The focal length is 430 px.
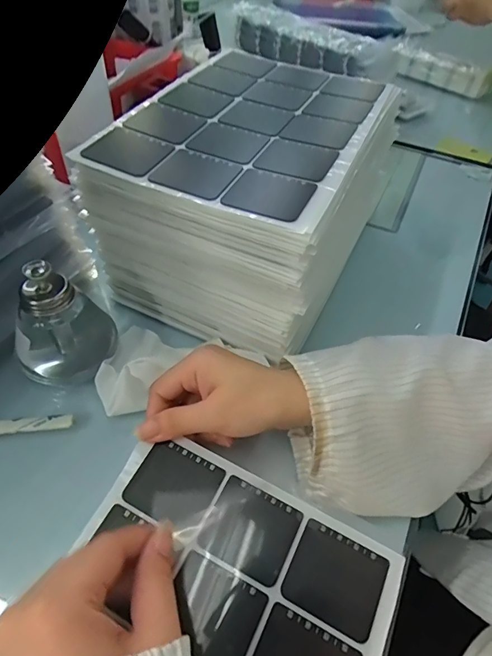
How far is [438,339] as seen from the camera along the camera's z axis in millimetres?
327

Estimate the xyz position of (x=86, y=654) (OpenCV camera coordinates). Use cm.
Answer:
(-6.1, 12.6, 16.5)

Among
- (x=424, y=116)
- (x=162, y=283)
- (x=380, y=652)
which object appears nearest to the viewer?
(x=380, y=652)

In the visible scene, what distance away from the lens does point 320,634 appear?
0.247 metres

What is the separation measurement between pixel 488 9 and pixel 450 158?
0.397m

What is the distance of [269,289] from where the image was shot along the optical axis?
323 mm

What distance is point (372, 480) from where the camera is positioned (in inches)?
11.11

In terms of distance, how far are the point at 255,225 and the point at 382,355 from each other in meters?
0.128

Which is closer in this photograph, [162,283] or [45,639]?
[45,639]

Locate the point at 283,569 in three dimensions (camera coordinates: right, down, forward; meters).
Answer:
(0.023, 0.150, 0.267)

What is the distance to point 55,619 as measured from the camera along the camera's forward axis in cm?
17.1

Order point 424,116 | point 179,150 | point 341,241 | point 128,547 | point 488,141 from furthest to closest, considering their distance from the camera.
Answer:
point 488,141, point 424,116, point 341,241, point 179,150, point 128,547

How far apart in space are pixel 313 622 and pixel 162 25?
80.7cm

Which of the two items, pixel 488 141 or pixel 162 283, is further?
pixel 488 141

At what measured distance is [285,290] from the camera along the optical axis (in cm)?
31.4

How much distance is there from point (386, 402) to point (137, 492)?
17.7 cm

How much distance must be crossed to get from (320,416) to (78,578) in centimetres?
15.5

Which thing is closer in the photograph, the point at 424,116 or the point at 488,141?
the point at 424,116

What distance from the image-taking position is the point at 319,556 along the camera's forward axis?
0.272 metres

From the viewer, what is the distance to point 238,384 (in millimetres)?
296

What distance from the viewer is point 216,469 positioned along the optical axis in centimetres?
30.1

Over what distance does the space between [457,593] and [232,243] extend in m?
0.304

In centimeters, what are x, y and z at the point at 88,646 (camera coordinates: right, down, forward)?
(-6.2, 12.4, 16.7)
